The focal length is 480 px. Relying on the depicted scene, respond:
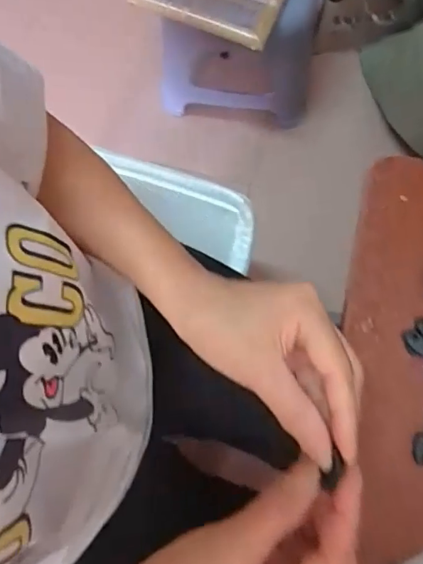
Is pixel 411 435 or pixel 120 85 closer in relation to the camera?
pixel 411 435

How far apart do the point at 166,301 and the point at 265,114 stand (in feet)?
2.48

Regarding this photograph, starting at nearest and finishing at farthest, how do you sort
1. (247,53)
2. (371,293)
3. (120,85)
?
(371,293) < (247,53) < (120,85)

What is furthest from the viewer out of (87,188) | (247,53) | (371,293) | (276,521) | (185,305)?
(247,53)

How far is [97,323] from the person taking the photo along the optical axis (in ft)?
1.08

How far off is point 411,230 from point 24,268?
1.039 ft

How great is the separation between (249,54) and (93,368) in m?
0.66

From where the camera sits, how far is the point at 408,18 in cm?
86.0

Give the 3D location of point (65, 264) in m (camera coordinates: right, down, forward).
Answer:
(-0.090, -0.016, 0.301)

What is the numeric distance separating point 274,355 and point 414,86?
90.3cm

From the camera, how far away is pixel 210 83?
2.856ft

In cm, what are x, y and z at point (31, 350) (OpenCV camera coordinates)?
(-9.6, 3.1, 27.2)

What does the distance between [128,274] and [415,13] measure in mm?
856

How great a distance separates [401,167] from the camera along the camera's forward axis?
16.65 inches

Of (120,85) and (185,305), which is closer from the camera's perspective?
(185,305)

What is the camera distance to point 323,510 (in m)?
0.27

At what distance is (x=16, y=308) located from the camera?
0.26 meters

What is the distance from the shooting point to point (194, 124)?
3.315 ft

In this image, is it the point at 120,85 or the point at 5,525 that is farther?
the point at 120,85

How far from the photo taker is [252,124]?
0.99 meters

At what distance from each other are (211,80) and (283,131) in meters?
0.22

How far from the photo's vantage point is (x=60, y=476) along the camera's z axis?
328 millimetres

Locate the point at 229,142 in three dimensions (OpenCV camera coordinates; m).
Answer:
(0.041, -0.326, 1.043)
